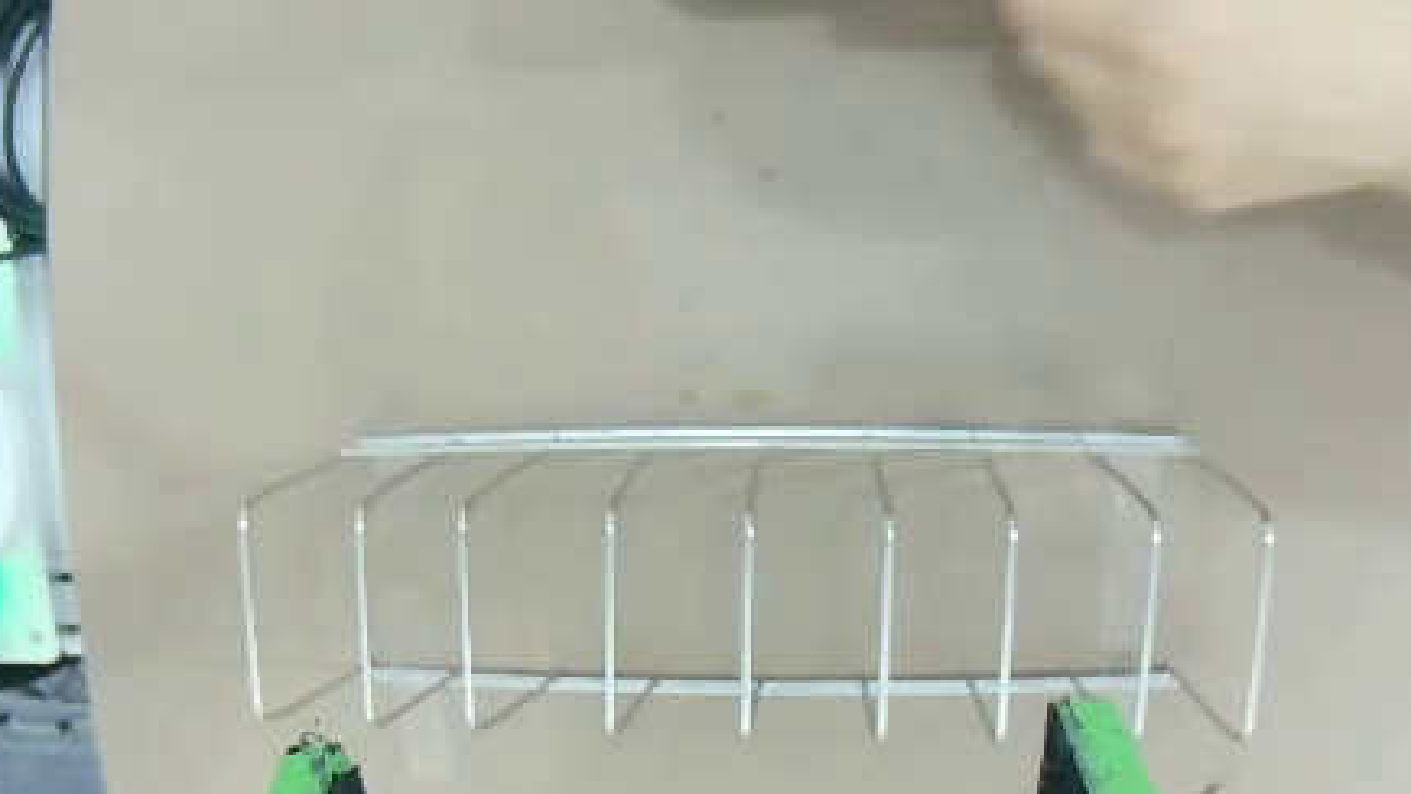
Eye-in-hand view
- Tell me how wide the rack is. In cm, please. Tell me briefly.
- The estimated width of the rack is 10.8 centimetres.
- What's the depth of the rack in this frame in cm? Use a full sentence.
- By my estimate, the rack is 41.3 centimetres from the camera.
